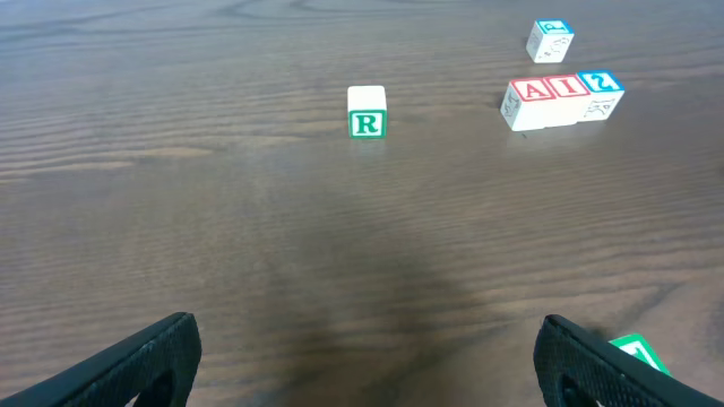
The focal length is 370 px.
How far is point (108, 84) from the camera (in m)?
0.356
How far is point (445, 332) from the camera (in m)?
0.207
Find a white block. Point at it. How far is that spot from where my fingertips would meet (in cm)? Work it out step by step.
Where the fingertips would meet: at (360, 333), depth ~ 9.5 cm
White block: at (528, 101), depth ~ 28.8 cm
Forward = object depth - fingertip depth = 28.8 - 9.5 = 19.3 cm
Right of the fingertips ~ 13.0 cm
Down from the fingertips ~ -11.5 cm
Straight-line distance = sqrt(forward**2 + right**2 + down**2) = sqrt(19.3**2 + 13.0**2 + (-11.5)**2) = 26.0 cm
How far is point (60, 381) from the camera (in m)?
0.060
